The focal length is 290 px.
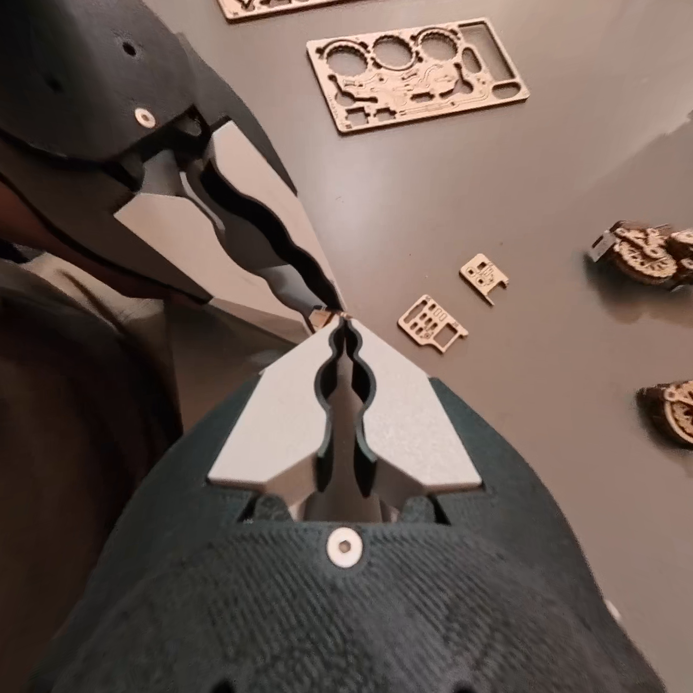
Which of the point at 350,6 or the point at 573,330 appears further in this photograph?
the point at 350,6

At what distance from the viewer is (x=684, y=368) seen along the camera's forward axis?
193 mm

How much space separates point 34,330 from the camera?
16.4cm

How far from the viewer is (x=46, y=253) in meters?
0.260

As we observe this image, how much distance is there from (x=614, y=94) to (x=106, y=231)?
0.393 m

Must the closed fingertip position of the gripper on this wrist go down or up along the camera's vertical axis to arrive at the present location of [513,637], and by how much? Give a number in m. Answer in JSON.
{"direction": "down", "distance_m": 0.055}

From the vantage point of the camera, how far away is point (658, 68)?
266mm

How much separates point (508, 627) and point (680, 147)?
1.268ft

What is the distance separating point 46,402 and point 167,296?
8.4cm

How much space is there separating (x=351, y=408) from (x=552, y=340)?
0.140 m

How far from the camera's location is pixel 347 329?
12.6cm

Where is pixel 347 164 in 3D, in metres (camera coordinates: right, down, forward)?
(0.001, -0.132, 0.211)

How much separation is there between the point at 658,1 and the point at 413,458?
20.66 inches

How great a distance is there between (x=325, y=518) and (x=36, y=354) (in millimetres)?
180

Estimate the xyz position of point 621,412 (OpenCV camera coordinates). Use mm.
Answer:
(172, 41, 182)

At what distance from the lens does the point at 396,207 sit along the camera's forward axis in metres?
0.206

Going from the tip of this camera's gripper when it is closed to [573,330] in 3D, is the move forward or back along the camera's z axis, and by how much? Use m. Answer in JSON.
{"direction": "forward", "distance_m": 0.041}

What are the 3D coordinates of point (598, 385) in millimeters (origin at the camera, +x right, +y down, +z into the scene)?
(160, 25, 185)

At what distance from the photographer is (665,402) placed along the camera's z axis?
0.171m

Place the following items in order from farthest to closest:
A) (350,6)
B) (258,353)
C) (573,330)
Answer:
(350,6) → (573,330) → (258,353)

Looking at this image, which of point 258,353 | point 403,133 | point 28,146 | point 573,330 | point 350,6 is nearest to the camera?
point 28,146

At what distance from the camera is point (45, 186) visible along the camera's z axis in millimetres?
88

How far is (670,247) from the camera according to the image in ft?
0.622

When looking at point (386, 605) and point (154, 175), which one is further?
point (154, 175)

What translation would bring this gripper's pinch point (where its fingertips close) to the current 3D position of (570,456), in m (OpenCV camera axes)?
(0.133, 0.080, 0.020)

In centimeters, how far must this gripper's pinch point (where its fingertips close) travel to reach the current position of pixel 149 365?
15.0
